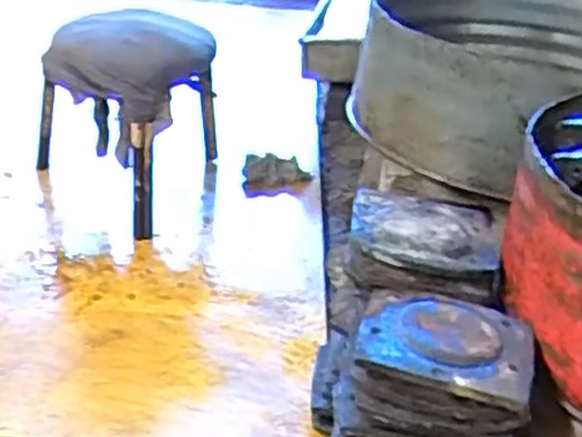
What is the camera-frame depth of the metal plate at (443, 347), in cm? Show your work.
Edges: (360, 322), (533, 369)
True span parallel to the image plane ≈ 16.9 cm
Span in pixels = √((533 - 360)² + (369 - 322)²) = 179 px
Focal length ≈ 820 px
Distance = focal length · true span / span in pixels = 820 · 16.9 / 179 = 77.4 cm
